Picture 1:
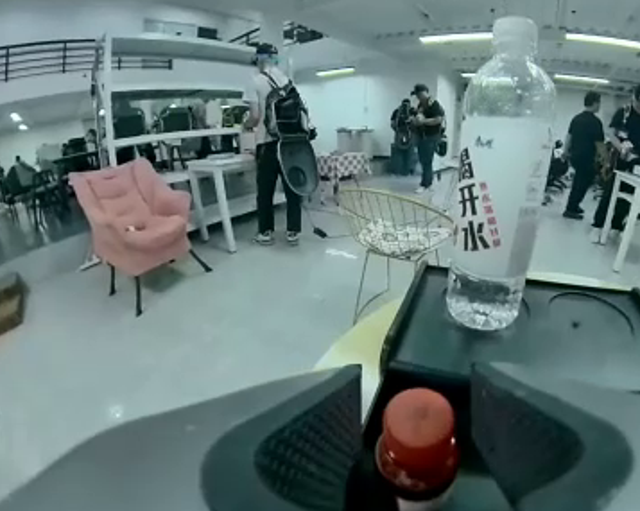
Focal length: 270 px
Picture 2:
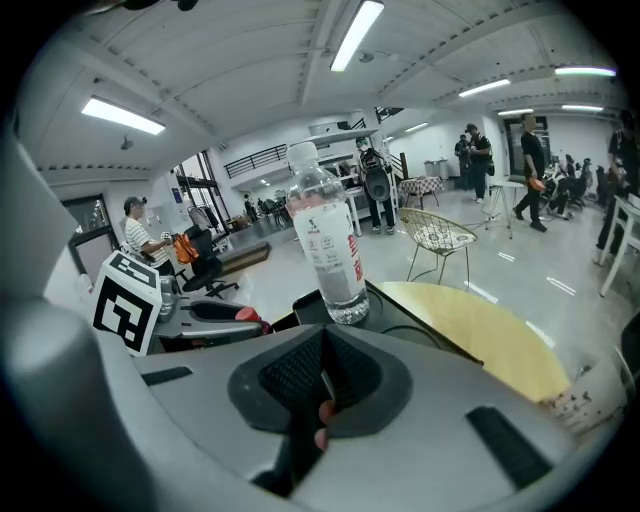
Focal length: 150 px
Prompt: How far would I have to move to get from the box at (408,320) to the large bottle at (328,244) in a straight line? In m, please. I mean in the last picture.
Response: 0.15 meters.

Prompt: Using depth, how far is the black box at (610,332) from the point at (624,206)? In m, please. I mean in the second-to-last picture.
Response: 3.21 meters.

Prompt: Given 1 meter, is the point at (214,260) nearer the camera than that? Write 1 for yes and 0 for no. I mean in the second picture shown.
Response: 0

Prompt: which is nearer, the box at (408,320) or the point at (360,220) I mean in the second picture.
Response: The box at (408,320).

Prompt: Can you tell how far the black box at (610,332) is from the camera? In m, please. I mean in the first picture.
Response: 0.14 meters.

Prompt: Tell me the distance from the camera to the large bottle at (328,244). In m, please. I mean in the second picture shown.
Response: 0.15 meters.

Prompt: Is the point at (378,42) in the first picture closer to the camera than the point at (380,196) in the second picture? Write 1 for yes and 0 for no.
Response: 0

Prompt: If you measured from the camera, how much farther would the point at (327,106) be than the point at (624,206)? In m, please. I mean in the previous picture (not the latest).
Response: 3.98 meters.

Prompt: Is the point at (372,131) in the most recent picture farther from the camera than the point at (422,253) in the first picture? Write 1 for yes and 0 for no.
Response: 1

